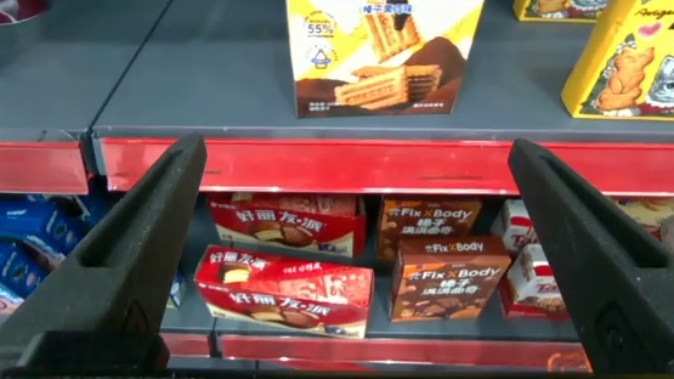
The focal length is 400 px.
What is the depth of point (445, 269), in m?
0.50
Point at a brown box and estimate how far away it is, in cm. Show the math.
Pixel: (448, 271)
Opposite edges: (394, 280), (500, 277)
Apparent size = √((500 - 394)² + (280 - 277)²) = 106 px
True size ≈ 14.0 cm
Depth = focal length × true size / apparent size = 400 × 14.0 / 106 = 52.8 cm
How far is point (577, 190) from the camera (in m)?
0.10
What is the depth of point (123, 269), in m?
0.07
